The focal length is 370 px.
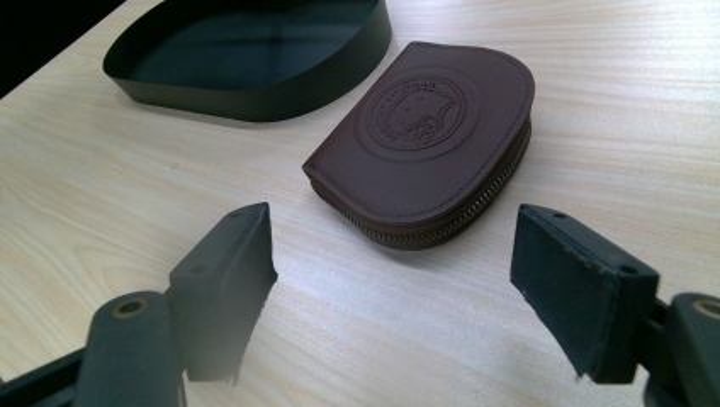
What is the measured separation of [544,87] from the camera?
0.202 meters

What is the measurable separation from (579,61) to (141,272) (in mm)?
277

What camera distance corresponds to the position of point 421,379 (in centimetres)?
13.7

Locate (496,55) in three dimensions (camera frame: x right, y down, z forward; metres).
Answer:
(0.067, -0.072, 0.179)

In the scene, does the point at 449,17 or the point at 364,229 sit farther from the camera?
the point at 449,17

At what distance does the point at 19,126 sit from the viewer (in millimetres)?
399

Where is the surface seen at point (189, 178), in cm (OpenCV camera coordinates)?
(-11.5, -1.6, 25.0)

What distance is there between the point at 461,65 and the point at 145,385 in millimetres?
183

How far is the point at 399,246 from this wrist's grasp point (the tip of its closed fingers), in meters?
0.055

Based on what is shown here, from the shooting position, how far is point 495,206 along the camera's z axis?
0.554 ft

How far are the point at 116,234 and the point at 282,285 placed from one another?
0.138m

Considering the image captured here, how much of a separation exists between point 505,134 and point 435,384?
103 mm

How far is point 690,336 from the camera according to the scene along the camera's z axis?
54mm

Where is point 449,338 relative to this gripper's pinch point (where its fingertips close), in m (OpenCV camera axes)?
(0.026, 0.046, 0.030)

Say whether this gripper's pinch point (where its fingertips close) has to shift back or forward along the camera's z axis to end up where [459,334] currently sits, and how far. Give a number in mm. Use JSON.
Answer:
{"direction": "forward", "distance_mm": 29}

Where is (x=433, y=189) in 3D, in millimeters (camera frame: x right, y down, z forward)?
(31, -6, 152)

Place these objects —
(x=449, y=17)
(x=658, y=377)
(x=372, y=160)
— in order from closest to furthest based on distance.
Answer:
1. (x=658, y=377)
2. (x=372, y=160)
3. (x=449, y=17)

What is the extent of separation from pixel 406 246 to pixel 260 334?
0.254ft

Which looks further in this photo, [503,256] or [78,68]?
[78,68]

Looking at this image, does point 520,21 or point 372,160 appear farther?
point 520,21

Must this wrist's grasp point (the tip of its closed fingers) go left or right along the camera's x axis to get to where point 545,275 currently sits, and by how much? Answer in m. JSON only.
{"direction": "right", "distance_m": 0.034}

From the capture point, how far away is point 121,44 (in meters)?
0.374

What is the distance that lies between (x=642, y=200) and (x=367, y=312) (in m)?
0.123

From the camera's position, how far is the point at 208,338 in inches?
2.74

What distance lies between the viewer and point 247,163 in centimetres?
24.1

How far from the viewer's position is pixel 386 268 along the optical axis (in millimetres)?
167

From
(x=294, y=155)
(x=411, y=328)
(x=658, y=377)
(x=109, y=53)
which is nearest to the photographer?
(x=658, y=377)
